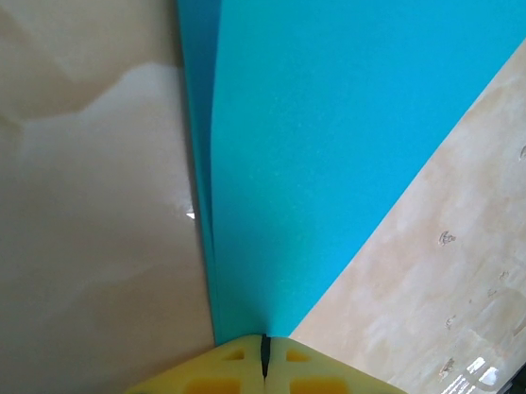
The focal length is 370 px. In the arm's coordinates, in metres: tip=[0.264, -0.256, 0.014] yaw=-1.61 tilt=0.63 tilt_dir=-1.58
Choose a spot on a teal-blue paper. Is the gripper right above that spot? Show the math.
Teal-blue paper: pixel (340, 88)
Going straight down, the gripper lands at: (259, 351)
Offset right in the image ≈ 0.017 m
Offset up in the image ≈ 0.064 m
Image right, in the arm's axes = (cos(yaw), sin(yaw)) = (cos(-1.61), sin(-1.61)) = (-0.039, -0.999)
Image up, in the arm's axes = (-sin(yaw), cos(yaw)) = (0.999, -0.039)
Move = offset right × image right + offset up × image up = 0.017 × (-0.039, -0.999) + 0.064 × (0.999, -0.039) = (0.063, -0.019) m
New position = tip + move = (0.264, -0.256) + (0.063, -0.019) = (0.327, -0.275) m
Length of the move = √(0.063² + (-0.019)²) = 0.066 m
Lined up (within 0.02 m)? 0.066 ≥ 0.02, so no
